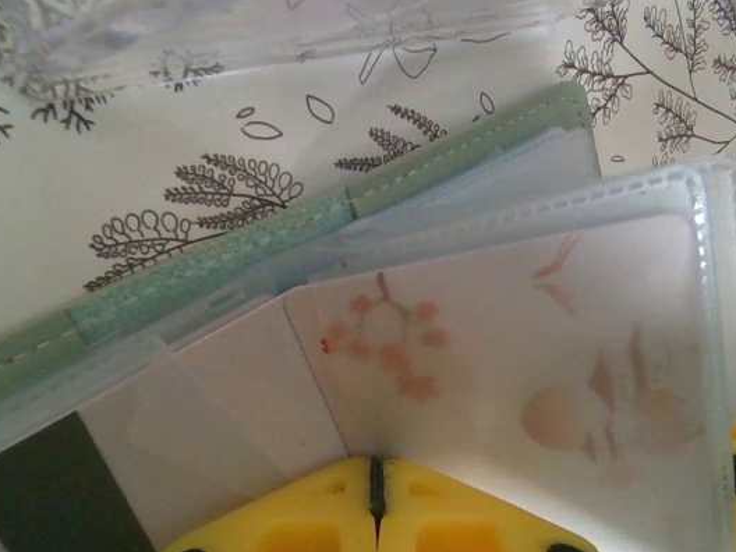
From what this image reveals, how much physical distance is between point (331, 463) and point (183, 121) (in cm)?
5.9

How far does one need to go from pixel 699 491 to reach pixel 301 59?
87 millimetres

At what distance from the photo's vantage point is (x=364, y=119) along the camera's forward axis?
9.0 cm

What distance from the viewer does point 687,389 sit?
72mm

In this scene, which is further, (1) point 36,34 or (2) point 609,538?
(2) point 609,538

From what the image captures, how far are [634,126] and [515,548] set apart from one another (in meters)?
0.10

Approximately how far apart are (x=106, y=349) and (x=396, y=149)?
56 millimetres

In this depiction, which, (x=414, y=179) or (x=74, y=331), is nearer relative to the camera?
(x=74, y=331)

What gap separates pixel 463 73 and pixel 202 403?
7.2 centimetres

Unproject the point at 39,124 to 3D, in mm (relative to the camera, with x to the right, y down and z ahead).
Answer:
(-41, -19, 67)

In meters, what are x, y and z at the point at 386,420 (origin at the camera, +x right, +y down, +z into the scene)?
(0.003, 0.024, 0.090)

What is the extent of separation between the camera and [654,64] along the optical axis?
0.411ft

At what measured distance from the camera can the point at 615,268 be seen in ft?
0.23

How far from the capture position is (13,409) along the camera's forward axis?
2.74 inches

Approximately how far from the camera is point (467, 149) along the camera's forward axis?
0.10 metres

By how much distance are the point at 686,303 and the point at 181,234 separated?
0.223 ft

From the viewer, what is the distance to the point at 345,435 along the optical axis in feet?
0.30

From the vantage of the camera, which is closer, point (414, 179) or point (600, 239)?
point (600, 239)

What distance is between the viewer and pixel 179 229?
0.08 meters

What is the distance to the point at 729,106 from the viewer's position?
0.475 feet

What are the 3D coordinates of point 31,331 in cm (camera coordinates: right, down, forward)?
(-4.4, 0.7, 7.1)
